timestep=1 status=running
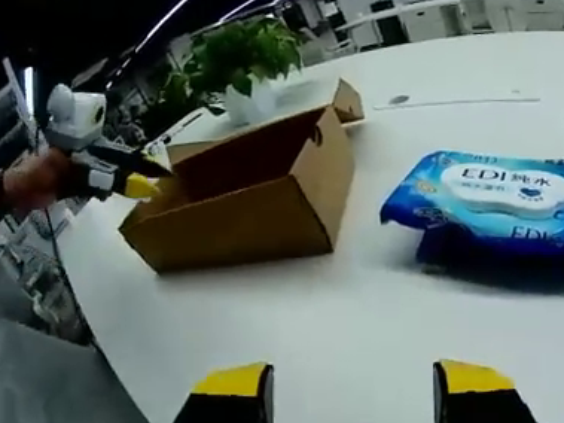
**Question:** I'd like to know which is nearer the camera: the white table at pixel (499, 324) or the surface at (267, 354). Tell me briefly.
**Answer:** The white table at pixel (499, 324) is in front.

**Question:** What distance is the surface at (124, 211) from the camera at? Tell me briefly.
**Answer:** Roughly 85.4 cm.

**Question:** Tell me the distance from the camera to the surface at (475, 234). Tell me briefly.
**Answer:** Estimated at 16.8 cm.

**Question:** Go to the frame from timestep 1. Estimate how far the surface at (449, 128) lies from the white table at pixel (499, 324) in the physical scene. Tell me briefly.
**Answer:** Just about 29.3 cm.

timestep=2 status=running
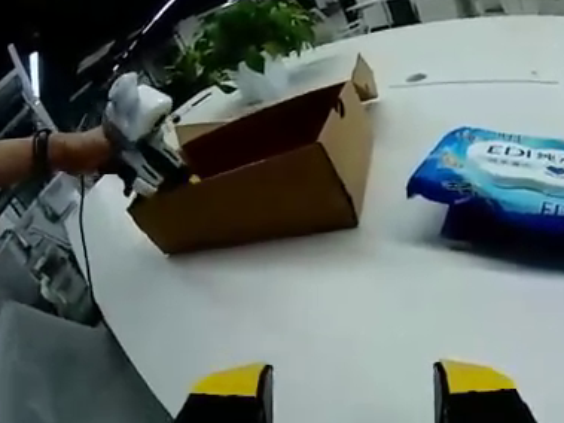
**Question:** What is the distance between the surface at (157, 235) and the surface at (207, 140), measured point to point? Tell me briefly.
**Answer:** 16.4 cm or so.

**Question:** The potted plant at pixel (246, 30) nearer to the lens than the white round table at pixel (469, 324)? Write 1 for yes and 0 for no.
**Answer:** 0

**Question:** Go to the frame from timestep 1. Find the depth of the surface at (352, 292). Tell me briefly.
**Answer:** 24.3 cm from the camera.

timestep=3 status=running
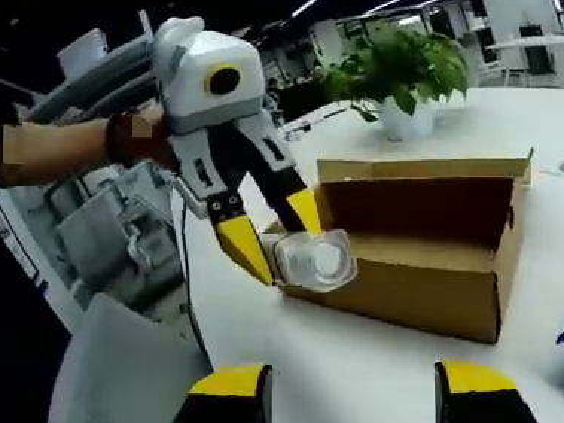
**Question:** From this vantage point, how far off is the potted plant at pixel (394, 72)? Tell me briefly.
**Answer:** It's 63.4 cm away.

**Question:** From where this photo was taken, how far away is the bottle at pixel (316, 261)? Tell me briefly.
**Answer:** Somewhere near 15.1 cm.

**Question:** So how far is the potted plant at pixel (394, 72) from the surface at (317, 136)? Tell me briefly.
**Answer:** It comes to 59.0 cm.

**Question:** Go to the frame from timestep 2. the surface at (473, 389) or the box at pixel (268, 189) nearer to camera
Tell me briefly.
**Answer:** Closer: the surface at (473, 389)

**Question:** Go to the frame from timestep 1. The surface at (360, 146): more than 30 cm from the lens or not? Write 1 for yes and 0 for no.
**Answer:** 1

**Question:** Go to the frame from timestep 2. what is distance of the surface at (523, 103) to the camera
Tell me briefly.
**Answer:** Looks like 29.5 cm.

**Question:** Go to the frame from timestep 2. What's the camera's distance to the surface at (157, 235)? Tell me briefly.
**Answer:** 40.6 cm.

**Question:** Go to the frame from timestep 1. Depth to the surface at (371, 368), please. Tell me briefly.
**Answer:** Around 18.3 cm.

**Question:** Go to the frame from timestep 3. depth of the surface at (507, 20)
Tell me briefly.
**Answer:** 352.5 cm from the camera.

